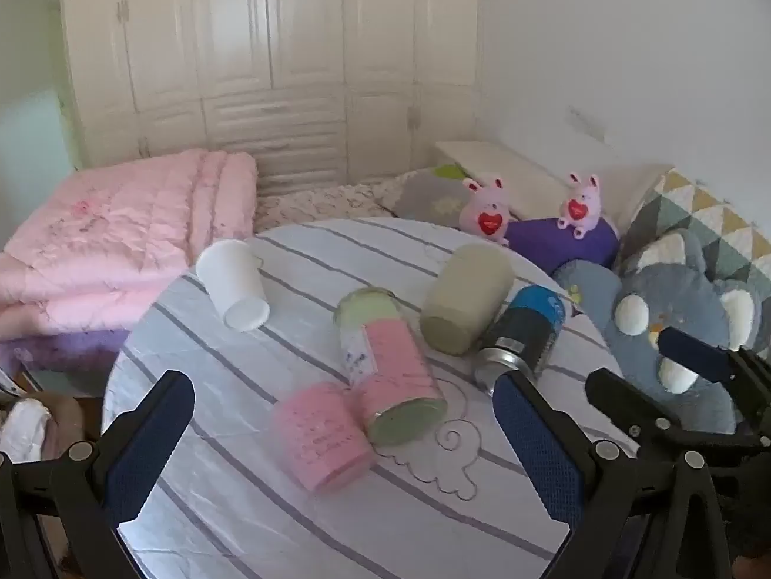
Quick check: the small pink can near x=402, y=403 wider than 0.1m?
No.
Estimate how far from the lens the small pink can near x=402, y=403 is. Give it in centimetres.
24.1
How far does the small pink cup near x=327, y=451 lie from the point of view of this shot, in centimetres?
21.7
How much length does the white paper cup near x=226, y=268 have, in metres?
0.106
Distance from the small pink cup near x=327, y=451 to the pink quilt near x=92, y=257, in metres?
0.857
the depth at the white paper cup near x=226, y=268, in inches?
14.8
